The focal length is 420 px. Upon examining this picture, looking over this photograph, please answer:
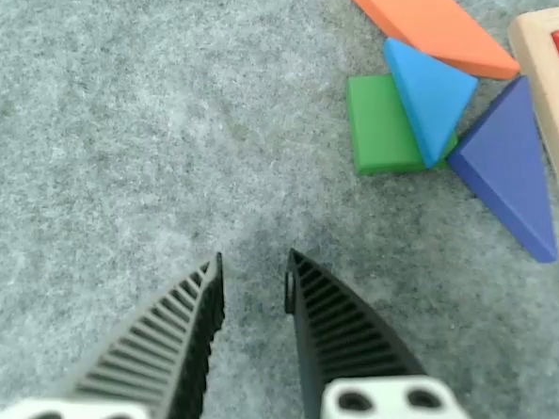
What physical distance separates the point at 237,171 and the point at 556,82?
0.119 meters

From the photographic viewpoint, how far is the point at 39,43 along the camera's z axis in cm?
17.0

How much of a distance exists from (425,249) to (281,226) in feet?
0.164

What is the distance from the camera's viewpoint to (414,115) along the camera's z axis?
5.43 inches

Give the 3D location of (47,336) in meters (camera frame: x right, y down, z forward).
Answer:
(-0.079, 0.043, 0.143)

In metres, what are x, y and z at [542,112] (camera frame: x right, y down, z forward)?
(0.096, -0.035, 0.159)

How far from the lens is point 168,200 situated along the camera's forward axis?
152 mm

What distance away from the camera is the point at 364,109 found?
0.146 meters

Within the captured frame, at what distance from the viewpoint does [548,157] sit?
16.0 cm

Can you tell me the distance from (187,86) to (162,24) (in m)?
0.030

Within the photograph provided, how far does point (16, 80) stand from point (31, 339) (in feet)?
0.327

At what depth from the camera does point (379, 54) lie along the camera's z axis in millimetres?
162

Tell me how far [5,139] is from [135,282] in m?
0.077

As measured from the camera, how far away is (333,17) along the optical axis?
0.166m

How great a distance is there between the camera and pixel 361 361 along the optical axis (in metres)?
0.087

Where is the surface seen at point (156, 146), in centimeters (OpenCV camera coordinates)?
(-4.5, -2.3, 15.6)

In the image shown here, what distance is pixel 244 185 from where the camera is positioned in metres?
0.153

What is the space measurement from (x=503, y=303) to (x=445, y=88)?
7.3 cm
